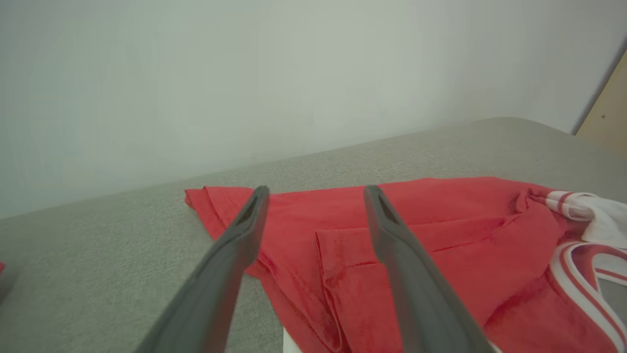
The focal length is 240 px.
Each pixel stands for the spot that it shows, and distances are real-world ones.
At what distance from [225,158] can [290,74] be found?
205 millimetres

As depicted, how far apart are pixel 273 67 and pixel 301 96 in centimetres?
7.5

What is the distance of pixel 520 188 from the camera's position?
0.247m

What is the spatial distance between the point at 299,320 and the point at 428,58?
0.601 m

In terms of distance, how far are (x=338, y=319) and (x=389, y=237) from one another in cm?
9.0

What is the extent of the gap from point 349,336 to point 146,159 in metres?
0.455

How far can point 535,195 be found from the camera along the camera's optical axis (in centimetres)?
23.7

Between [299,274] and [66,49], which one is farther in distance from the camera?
[66,49]

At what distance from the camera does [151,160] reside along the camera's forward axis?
430 millimetres

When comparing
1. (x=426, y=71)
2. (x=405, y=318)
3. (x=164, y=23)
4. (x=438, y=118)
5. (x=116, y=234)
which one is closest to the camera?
(x=405, y=318)

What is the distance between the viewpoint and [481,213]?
0.217 m

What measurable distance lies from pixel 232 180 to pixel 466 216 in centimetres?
25.7

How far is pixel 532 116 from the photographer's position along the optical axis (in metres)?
0.785

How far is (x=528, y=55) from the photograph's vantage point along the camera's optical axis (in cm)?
63.7

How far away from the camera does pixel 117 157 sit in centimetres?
40.6

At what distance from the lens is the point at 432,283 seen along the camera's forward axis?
67mm

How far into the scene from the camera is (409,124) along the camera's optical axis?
24.10 inches

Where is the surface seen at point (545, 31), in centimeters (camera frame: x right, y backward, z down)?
(63.4, -61.4, -42.9)

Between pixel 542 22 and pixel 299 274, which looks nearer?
pixel 299 274

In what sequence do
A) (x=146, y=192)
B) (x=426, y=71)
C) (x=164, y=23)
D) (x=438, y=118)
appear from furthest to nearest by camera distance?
(x=438, y=118), (x=426, y=71), (x=164, y=23), (x=146, y=192)

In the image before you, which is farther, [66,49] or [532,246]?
[66,49]

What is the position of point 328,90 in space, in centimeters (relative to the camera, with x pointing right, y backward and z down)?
(2.9, -48.7, -19.8)

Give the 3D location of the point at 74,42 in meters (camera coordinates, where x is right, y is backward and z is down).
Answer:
(-0.336, -0.309, -0.202)
